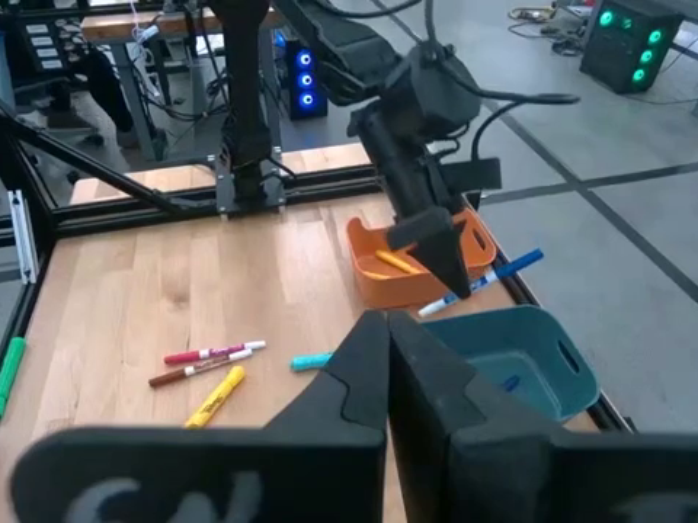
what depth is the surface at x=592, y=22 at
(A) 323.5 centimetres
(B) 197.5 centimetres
(A)
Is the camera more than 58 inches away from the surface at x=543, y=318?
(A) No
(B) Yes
(A)
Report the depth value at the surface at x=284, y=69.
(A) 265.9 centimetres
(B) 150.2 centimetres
(A)
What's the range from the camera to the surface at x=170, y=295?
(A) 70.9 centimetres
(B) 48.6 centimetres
(A)
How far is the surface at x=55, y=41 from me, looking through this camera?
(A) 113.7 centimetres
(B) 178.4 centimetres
(B)
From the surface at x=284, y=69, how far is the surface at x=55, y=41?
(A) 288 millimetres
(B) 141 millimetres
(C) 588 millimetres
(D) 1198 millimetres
(D)
